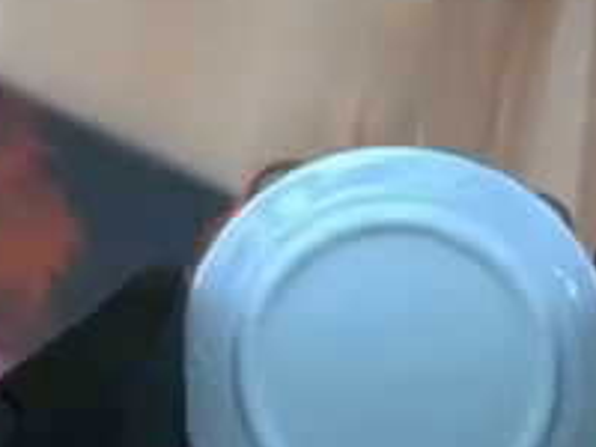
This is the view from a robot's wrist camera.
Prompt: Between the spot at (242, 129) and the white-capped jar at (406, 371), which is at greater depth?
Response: The more distant is the spot at (242, 129).

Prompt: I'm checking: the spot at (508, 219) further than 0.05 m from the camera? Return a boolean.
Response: True

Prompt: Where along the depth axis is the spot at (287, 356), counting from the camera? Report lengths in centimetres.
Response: Its depth is about 9.7 cm.

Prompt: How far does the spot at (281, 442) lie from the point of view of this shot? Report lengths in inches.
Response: Depth: 3.8 in.

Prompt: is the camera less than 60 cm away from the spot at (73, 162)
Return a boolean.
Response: True

